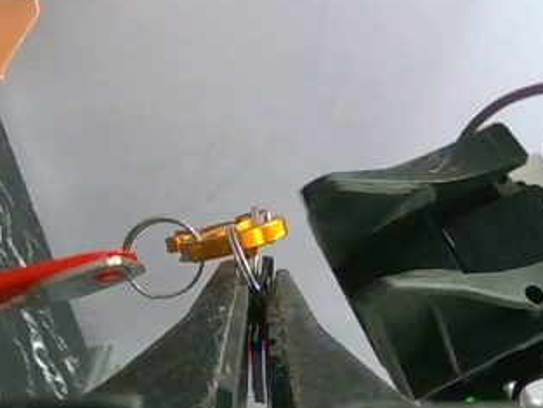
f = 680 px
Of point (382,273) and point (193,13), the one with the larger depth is point (193,13).
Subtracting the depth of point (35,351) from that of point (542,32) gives 11 centimetres.
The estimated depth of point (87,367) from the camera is 74 centimetres.
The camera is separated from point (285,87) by 73 centimetres.
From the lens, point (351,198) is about 24 centimetres away.
